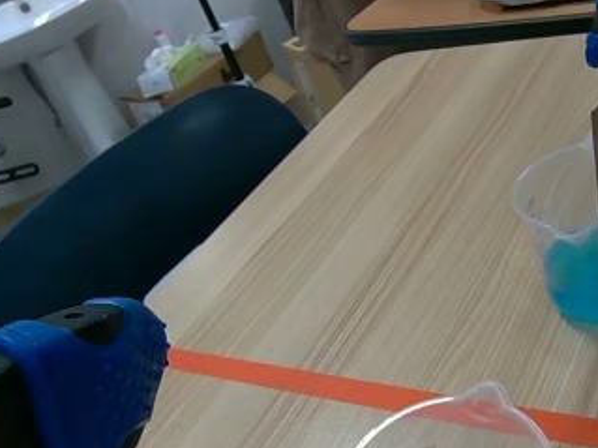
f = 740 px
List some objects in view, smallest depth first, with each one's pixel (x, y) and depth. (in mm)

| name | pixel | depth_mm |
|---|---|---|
| cardboard box | [315, 79] | 2110 |
| cardboard box | [254, 57] | 2319 |
| cardboard box | [272, 83] | 2353 |

